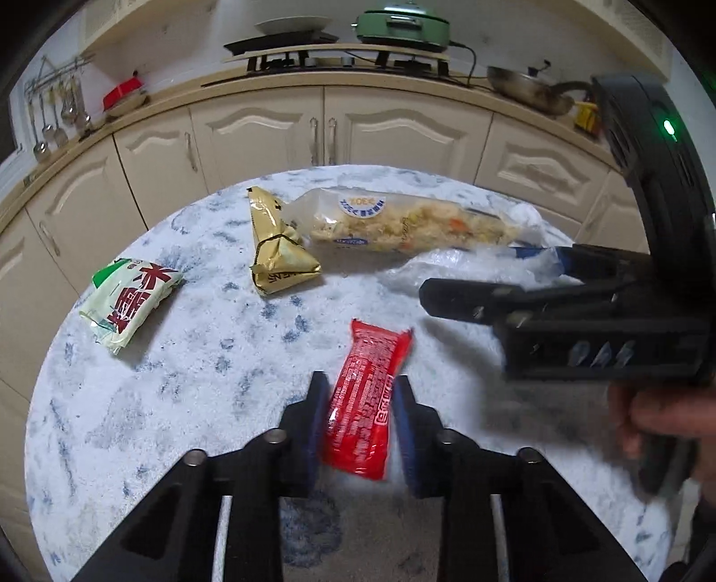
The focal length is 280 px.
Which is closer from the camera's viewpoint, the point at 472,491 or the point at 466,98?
the point at 472,491

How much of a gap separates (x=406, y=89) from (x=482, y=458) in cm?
65.7

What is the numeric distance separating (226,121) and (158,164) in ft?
1.087

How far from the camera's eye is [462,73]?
743mm

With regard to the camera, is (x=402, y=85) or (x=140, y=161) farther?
(x=140, y=161)

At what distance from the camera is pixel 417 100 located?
0.498 m

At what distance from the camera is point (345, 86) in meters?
0.493

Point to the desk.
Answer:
(179,403)

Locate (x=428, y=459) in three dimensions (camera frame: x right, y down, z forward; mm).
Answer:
(20, 44, 71)

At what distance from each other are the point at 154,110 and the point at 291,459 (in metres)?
0.967

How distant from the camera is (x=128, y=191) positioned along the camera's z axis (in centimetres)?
75.2

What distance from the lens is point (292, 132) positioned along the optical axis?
601 mm

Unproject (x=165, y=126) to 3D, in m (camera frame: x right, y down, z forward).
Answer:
(-0.576, -0.532, 0.570)

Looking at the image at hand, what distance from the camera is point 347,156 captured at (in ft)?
2.103

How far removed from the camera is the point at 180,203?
2.650 ft

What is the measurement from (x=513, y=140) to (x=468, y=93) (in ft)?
0.515

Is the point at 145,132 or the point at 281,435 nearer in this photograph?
the point at 281,435

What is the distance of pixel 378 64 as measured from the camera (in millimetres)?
576
